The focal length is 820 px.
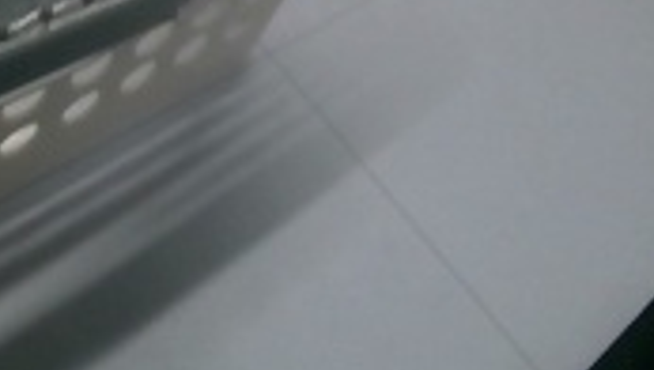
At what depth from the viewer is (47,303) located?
0.545ft

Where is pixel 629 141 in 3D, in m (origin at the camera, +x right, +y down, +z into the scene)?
(0.085, -0.013, 0.246)

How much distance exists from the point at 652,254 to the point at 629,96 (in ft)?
0.167

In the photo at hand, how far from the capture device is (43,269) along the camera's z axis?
0.169 meters

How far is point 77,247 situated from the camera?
173 millimetres

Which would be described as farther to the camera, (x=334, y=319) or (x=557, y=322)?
(x=557, y=322)

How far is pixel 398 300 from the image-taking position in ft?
0.643

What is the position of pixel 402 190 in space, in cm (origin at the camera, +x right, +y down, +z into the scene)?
(1.8, 0.1, 21.0)

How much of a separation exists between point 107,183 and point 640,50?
173 millimetres

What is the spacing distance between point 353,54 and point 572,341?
9.0cm

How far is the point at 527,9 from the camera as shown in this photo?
255 millimetres

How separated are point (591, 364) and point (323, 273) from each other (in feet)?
0.224

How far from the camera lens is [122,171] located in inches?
7.27

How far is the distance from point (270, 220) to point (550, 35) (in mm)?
114

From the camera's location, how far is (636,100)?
0.254 meters

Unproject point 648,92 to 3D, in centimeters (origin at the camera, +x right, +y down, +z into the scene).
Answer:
(9.5, -2.9, 25.7)

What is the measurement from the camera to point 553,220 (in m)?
0.223

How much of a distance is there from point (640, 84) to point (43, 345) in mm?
189

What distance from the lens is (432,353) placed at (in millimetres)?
193

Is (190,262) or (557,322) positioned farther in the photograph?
(557,322)
